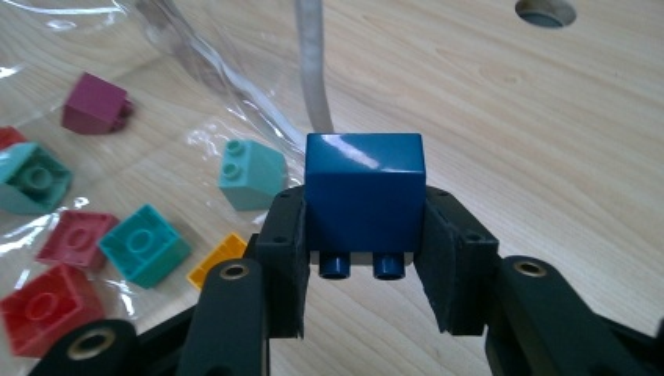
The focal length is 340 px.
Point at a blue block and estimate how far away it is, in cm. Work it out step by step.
Position in the image: (364, 198)
Edge pixels: (364, 133), (364, 253)
Size in the image = 253 − 133 = 120 px
Physical size ≈ 3.3 cm
Distance = focal length × physical size ÷ size in the image = 340 × 3.3 ÷ 120 = 9.3 cm
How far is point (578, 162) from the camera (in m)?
0.213
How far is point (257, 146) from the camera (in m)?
0.198
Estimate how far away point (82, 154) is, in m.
0.238
